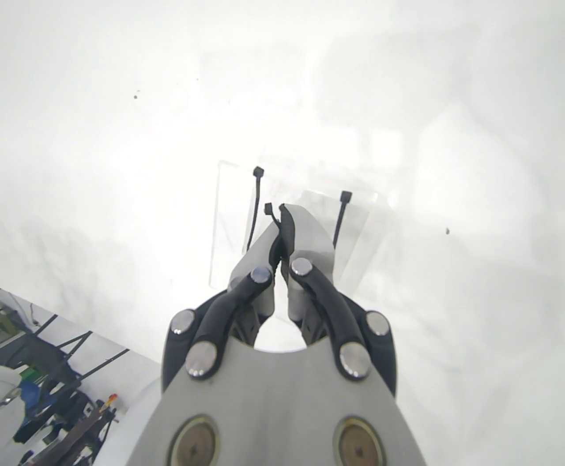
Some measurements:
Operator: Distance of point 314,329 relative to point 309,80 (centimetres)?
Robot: 12.8 centimetres
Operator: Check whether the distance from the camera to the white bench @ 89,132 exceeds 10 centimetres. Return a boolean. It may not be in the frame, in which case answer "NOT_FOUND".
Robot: true
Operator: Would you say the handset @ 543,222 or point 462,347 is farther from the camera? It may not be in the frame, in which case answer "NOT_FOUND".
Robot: NOT_FOUND
